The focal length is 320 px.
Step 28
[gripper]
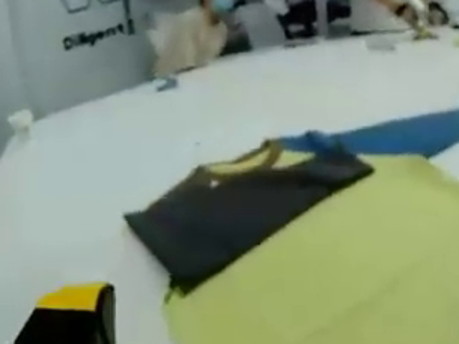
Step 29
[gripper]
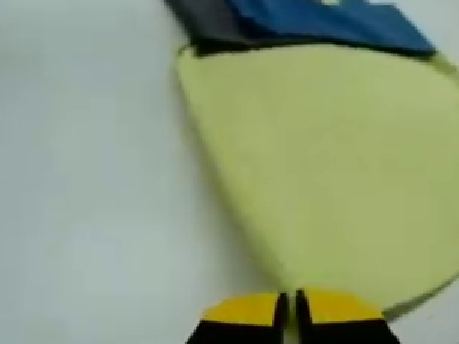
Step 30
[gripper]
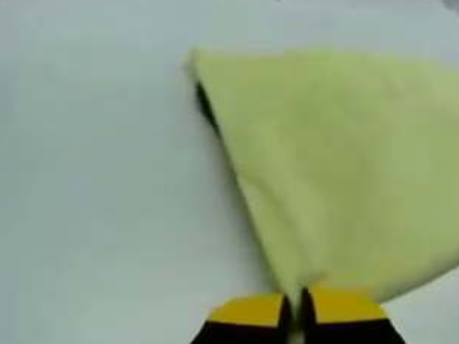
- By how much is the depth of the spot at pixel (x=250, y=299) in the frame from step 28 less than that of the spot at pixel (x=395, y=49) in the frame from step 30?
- 150mm.
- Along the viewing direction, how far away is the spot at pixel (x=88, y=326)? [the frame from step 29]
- Around 150mm.
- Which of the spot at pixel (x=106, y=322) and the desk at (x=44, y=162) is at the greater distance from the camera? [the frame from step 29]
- The desk at (x=44, y=162).
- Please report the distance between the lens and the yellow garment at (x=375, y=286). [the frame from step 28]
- Around 207mm.
